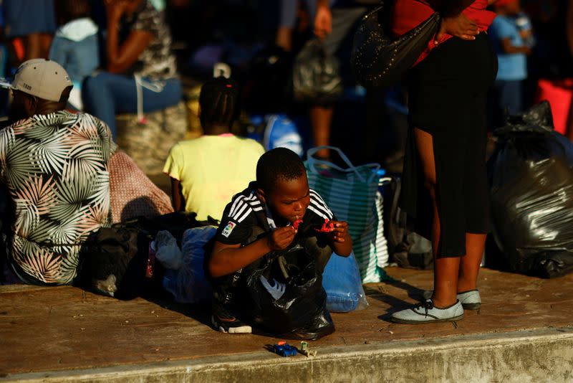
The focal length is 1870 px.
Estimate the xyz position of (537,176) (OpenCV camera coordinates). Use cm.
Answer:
(152, -9, 1136)

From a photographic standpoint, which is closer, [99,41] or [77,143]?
[77,143]

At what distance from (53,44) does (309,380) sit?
845 cm

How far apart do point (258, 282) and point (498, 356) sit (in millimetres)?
1168

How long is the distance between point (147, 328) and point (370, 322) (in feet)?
3.63

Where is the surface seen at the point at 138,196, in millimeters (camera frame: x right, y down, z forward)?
(-920, 29, 11633)

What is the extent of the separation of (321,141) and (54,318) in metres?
7.45

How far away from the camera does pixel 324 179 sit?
1130 centimetres

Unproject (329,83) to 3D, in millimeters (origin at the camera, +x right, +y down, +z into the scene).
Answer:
(372, -940, 16312)

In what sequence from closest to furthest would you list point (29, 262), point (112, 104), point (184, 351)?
point (184, 351), point (29, 262), point (112, 104)

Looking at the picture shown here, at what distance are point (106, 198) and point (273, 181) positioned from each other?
258 cm

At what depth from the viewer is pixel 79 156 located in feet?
34.0

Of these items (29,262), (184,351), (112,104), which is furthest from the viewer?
(112,104)

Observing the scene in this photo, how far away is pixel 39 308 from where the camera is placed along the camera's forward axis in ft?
32.0

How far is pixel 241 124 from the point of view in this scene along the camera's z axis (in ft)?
56.2

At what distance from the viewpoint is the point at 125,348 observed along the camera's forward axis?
8.45 meters

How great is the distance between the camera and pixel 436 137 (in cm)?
878

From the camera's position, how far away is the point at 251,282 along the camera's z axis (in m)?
8.54

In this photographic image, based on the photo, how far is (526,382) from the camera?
8.78m

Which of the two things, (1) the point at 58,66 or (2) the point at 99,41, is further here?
(2) the point at 99,41

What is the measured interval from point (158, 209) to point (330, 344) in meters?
3.42

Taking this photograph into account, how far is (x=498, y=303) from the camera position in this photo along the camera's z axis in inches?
392

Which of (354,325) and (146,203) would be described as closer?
(354,325)
